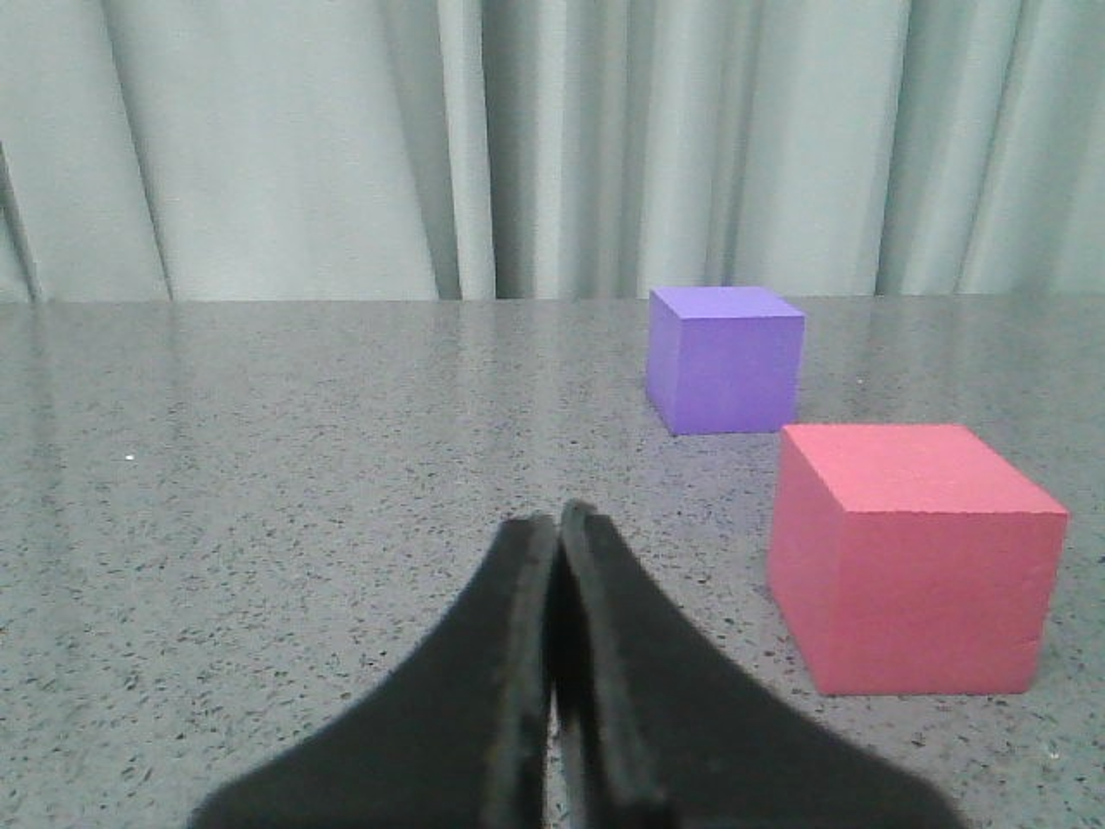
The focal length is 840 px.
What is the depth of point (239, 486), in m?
0.358
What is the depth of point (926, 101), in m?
0.655
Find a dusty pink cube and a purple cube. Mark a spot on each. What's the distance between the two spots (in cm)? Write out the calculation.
Dusty pink cube: pixel (915, 551), depth ≈ 22.6 cm
Purple cube: pixel (722, 344), depth ≈ 39.9 cm
Difference in the image plane ≈ 6.4 cm
Depth difference = 39.9 - 22.6 = 17.3 cm
Total distance = sqrt(difference in the image plane^2 + depth difference^2) = sqrt(6.4^2 + 17.3^2) = 18.4 cm
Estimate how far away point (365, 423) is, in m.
0.422
